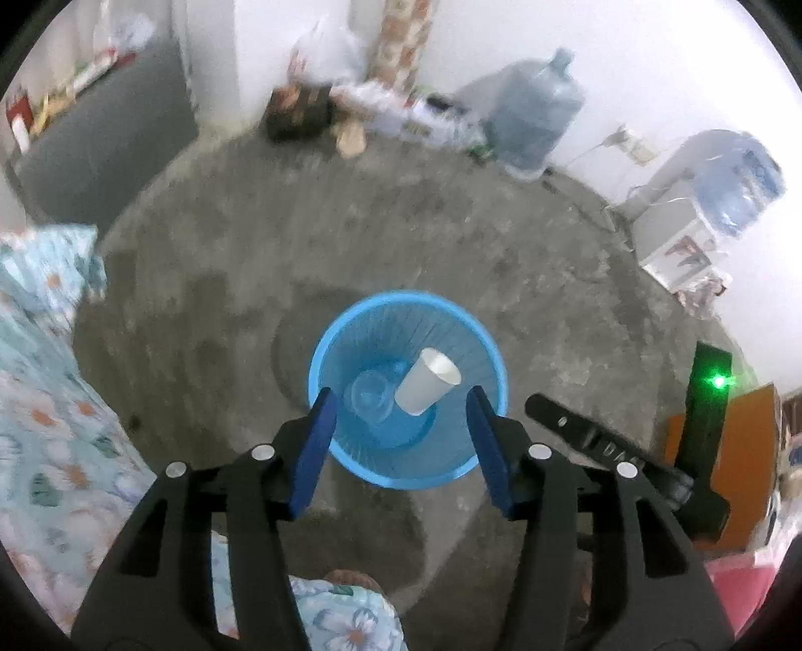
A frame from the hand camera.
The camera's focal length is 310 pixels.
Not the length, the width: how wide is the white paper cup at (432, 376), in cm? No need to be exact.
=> 6 centimeters
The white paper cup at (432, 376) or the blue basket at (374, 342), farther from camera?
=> the blue basket
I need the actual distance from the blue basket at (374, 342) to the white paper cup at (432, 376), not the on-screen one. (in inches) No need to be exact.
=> 5 inches
